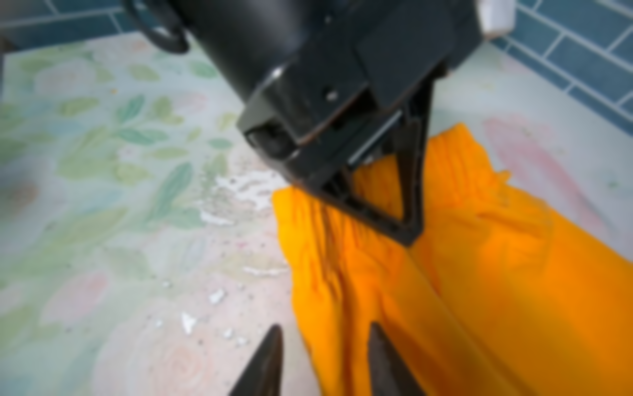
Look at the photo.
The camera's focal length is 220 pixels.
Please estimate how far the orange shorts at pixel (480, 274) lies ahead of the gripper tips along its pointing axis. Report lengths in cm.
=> 6.1 centimeters
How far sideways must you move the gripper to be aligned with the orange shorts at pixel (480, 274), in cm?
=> 11.8 centimeters to the right
